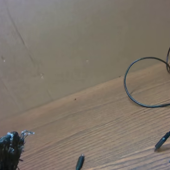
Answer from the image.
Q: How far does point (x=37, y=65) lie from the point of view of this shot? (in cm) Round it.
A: 61 centimeters
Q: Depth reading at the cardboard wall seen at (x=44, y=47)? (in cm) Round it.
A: 59 centimeters
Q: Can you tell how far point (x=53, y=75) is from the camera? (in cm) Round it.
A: 63 centimeters
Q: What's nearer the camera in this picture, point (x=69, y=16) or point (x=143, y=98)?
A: point (x=143, y=98)
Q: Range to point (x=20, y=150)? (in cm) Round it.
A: 9 centimeters
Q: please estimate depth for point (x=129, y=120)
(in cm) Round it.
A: 38 centimeters
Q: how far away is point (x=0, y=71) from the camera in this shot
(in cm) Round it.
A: 62 centimeters
